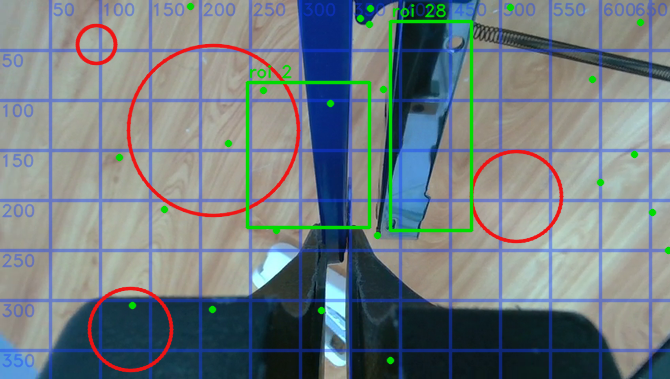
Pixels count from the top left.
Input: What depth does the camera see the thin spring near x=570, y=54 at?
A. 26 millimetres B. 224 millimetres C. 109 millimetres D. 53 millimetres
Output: B. 224 millimetres
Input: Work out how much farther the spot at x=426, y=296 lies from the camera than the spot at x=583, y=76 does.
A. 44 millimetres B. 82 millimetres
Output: A. 44 millimetres
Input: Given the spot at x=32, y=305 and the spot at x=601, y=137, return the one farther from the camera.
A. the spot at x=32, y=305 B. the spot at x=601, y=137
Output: A. the spot at x=32, y=305
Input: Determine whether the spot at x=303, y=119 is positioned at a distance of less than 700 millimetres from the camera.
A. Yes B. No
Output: A. Yes
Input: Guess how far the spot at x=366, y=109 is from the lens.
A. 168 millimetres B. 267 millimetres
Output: B. 267 millimetres
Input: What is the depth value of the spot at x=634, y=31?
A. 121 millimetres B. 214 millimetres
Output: B. 214 millimetres
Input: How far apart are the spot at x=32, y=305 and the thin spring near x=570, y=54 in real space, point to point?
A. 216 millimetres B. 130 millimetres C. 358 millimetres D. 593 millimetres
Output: D. 593 millimetres
